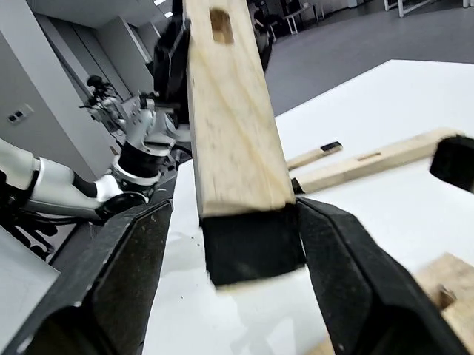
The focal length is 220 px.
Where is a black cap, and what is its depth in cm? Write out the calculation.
Position in the image: (251, 244)
Edges: (247, 213), (258, 279)
Size in pixels = √((258 - 247)² + (279 - 213)²) = 67 px
Physical size ≈ 2.8 cm
Distance = focal length · physical size / size in pixels = 220 · 2.8 / 67 = 9.2 cm
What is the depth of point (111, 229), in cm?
6.7
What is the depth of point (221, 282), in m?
0.09
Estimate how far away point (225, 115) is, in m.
0.12
